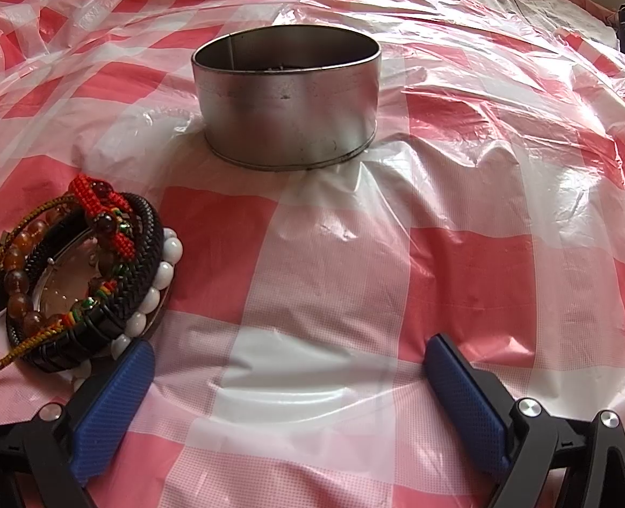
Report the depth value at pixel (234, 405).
9.1 cm
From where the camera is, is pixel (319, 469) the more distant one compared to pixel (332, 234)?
No
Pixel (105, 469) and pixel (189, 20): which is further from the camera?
Pixel (189, 20)
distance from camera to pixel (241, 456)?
7.5 cm
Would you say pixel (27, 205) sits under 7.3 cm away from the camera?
No
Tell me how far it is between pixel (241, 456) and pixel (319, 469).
2.1 cm
